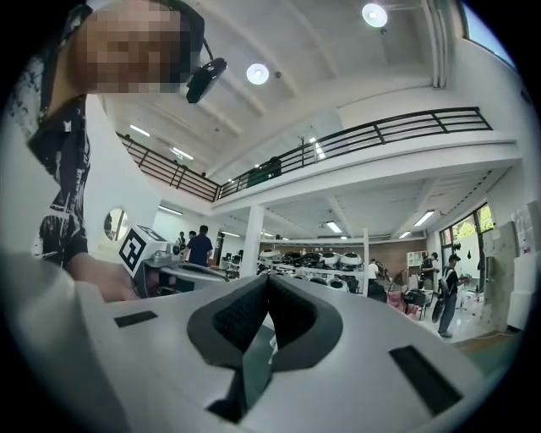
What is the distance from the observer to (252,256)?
2.607 meters

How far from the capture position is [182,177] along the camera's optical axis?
3.886 m

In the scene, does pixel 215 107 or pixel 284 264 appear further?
pixel 215 107

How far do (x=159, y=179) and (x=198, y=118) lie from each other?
3226 millimetres

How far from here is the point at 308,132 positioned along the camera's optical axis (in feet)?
14.810

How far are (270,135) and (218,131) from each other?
2866mm

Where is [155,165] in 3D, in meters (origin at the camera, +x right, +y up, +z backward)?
(-3.822, 1.627, -3.290)

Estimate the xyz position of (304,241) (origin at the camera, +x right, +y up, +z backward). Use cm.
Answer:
(58.3, -45.3, -202.0)

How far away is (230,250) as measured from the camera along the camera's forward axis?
823.5cm

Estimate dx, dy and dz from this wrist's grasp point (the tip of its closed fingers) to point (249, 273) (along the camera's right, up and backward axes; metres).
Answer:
(-0.392, -1.190, -2.388)

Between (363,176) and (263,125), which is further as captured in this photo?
(263,125)

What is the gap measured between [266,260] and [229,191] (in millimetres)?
3227

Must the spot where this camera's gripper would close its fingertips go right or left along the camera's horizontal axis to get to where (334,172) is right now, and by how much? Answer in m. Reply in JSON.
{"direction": "right", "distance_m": 1.072}

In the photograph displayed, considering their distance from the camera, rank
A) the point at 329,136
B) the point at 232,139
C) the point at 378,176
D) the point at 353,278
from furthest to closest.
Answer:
the point at 232,139
the point at 353,278
the point at 329,136
the point at 378,176

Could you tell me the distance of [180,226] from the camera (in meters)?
4.336

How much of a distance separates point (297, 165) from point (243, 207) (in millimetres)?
1766

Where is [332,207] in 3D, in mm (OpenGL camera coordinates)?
(1480, 143, -2792)

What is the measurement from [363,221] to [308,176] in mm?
3015

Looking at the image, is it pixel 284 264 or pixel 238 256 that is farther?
pixel 238 256

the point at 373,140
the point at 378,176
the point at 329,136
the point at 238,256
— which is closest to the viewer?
the point at 378,176

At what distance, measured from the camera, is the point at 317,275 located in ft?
6.492

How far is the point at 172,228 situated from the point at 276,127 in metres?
5.112

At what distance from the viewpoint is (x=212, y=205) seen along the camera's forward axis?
4587 millimetres

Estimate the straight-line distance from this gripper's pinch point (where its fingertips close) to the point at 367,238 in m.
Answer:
1.850

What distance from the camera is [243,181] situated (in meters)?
4.193

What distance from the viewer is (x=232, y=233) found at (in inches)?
304.18

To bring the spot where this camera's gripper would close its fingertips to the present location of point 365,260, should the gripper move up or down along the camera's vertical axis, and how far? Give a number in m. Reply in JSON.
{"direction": "down", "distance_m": 0.546}
